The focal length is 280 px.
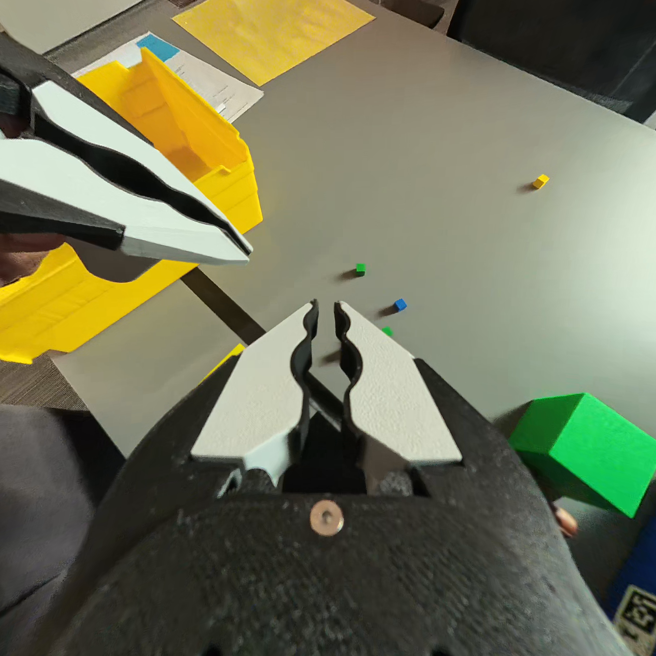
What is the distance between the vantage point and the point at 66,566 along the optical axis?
22.4cm

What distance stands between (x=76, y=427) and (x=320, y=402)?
0.280 meters

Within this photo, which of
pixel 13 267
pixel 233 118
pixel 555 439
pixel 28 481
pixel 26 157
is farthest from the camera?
pixel 233 118

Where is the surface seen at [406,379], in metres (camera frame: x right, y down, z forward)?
(0.024, 0.016, 0.086)

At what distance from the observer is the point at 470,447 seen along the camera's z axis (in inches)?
2.61

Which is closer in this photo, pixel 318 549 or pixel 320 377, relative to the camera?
pixel 318 549

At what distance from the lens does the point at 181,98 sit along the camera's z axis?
31.0 cm

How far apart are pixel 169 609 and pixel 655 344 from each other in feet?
1.447

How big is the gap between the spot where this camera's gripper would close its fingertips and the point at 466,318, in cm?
21.5

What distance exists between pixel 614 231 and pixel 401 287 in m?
0.272

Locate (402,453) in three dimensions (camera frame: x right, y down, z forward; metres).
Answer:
(0.018, 0.029, 0.065)

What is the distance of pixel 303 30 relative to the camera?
1.598 feet

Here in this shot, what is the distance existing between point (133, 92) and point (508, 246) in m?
0.484

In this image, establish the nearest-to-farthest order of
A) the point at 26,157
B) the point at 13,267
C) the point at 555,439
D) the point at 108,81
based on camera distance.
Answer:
the point at 26,157 < the point at 13,267 < the point at 555,439 < the point at 108,81

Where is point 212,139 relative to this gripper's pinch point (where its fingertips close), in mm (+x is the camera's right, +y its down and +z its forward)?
(-134, -203, 165)

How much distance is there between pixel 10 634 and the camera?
182 mm

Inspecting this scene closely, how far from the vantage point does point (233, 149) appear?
11.18 inches

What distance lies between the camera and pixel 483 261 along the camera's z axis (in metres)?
0.326

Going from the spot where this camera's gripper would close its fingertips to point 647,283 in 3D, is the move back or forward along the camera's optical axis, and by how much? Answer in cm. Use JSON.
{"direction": "forward", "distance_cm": 15.8}

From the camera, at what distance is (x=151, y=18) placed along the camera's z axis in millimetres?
1817

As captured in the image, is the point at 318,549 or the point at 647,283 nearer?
the point at 318,549

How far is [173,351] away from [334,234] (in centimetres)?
23.1

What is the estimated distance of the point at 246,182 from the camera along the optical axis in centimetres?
28.4

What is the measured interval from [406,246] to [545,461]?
0.814 feet

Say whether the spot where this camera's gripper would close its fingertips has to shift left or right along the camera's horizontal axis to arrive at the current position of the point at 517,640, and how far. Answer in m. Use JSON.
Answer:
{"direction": "right", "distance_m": 0.026}

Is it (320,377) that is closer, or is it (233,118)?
(320,377)

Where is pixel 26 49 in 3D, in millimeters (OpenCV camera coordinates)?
(-123, -114, 112)
